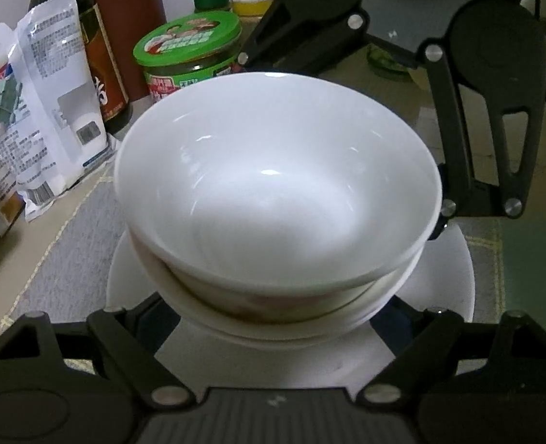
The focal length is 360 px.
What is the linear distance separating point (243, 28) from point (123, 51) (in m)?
0.120

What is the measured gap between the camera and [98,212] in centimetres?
25.5

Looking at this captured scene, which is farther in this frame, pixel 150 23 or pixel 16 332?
pixel 150 23

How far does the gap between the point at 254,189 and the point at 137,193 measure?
0.190 feet

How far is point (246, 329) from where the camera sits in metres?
0.095

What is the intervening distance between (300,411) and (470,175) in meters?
0.109

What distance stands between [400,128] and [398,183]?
0.84 inches

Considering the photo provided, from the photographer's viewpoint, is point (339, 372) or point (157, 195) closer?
point (157, 195)

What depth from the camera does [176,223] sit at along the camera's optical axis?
0.436ft

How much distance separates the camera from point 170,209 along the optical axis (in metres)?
0.131

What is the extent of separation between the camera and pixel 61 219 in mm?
256

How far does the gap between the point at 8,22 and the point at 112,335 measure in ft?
1.181

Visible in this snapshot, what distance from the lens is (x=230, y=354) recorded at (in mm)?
176

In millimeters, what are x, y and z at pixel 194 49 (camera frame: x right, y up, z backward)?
(-63, 136, -258)

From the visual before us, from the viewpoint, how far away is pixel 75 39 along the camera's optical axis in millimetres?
229

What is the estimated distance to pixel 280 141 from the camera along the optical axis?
155mm

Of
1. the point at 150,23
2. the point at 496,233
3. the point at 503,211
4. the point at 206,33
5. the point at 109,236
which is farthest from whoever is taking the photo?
the point at 150,23

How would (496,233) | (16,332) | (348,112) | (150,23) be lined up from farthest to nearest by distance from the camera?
(150,23) → (496,233) → (348,112) → (16,332)

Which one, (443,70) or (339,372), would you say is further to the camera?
(339,372)

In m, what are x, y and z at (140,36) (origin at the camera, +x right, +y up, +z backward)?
(-0.136, 0.188, -0.315)

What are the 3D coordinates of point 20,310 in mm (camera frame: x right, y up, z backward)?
(-178, -65, -202)

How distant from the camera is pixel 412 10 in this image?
0.120m

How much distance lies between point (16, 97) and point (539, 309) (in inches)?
15.48
